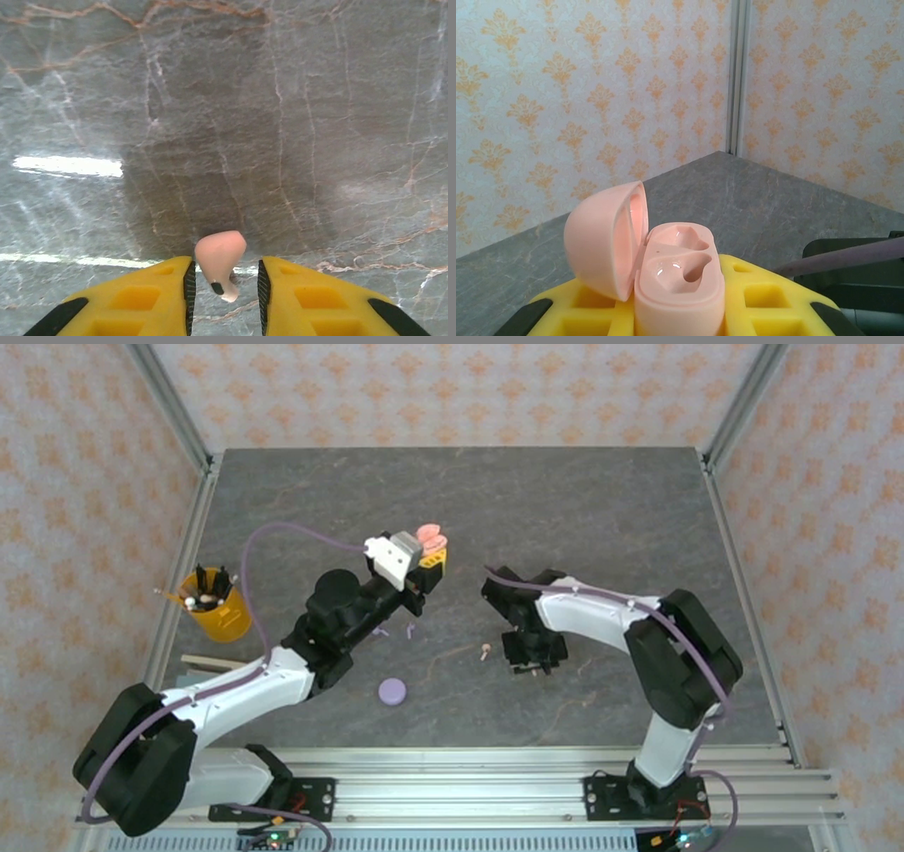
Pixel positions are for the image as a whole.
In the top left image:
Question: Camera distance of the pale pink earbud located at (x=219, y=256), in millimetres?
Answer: 89mm

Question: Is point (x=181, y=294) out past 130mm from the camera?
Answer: no

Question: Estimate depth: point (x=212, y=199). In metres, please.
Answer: 0.086m

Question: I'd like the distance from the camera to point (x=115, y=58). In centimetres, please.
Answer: 6.6cm

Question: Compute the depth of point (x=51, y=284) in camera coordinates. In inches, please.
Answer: 3.7in

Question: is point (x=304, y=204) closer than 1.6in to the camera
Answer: no

